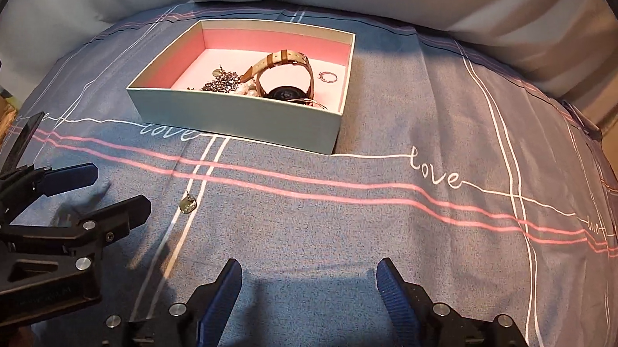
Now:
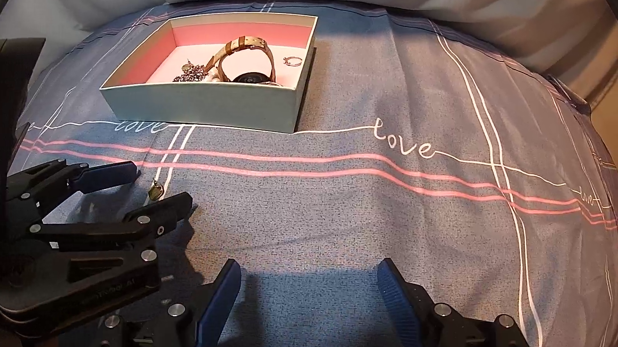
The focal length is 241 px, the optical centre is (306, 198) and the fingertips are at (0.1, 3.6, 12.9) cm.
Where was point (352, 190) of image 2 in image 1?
[390, 219]
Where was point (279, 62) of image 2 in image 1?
[314, 77]
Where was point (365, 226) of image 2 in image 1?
[402, 255]
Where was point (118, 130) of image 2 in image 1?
[144, 133]
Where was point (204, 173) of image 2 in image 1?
[240, 190]
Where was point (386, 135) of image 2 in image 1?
[420, 164]
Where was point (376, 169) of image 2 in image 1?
[412, 200]
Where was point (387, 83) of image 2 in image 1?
[419, 108]
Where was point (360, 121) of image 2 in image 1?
[397, 148]
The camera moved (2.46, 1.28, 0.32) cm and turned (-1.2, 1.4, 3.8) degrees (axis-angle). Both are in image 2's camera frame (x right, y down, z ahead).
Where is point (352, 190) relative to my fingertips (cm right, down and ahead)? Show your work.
Same point in image 1: (390, 219)
Lens distortion: too large to triangulate
Depth ≈ 16.0 cm
Right of the camera = (x - centre x) × depth / focal length = (352 - 306) × 16.0 / 241 = 3.1 cm
Down from the camera = (y - centre y) × depth / focal length = (190 - 198) × 16.0 / 241 = -0.5 cm
From the fingertips = (right, down, depth) - fingertips = (3.1, -0.5, 16.0) - (0.1, 3.6, 12.9) = (3.0, -4.1, 3.1) cm
If I closed now, would that point be between the fingertips? no
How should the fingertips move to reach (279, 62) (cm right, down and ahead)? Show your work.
Same point in image 1: (314, 77)
Lens distortion: too large to triangulate
Depth ≈ 24.3 cm
Right of the camera ≈ -3.1 cm
Down from the camera ≈ -15.7 cm
From the fingertips = (right, down, depth) - fingertips = (-3.1, -15.7, 24.3) - (0.1, 3.6, 12.9) = (-3.2, -19.3, 11.4) cm
If I closed now, would that point be between the fingertips? no
